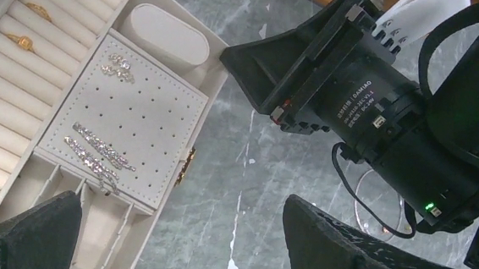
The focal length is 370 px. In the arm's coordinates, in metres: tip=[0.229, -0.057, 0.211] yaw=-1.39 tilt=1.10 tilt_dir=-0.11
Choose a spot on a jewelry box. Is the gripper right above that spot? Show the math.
Jewelry box: pixel (50, 107)
Spot straight below the gripper: (94, 198)
Offset right in the picture ≈ -0.033 m
Offset up in the picture ≈ 0.063 m
Picture right, in the arm's axes = (cos(yaw), sin(yaw)) = (cos(-1.39), sin(-1.39)) = (0.180, -0.984)
Picture up, in the arm's axes = (-sin(yaw), cos(yaw)) = (0.984, 0.180)
Move = offset right * picture right + offset up * picture up = -0.033 * (0.180, -0.984) + 0.063 * (0.984, 0.180) = (0.056, 0.044) m
Target = tip + move = (0.229, -0.057) + (0.056, 0.044) = (0.285, -0.013) m
Length of the move = sqrt(0.056^2 + 0.044^2) = 0.071 m
Lined up (within 0.02 m)? 0.071 >= 0.02, so no
